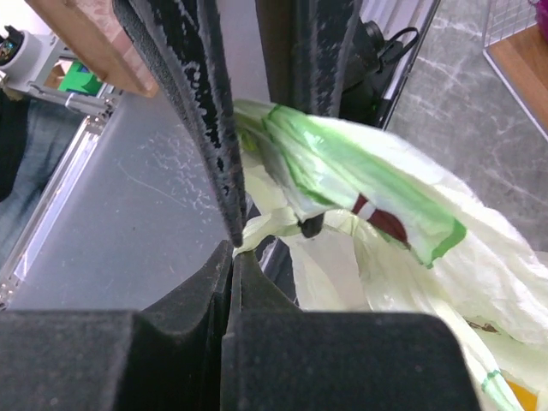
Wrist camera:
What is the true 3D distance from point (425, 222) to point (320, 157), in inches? 1.0
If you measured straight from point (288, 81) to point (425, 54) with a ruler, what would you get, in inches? 18.9
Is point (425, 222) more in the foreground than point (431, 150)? Yes.
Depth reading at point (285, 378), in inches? 1.2
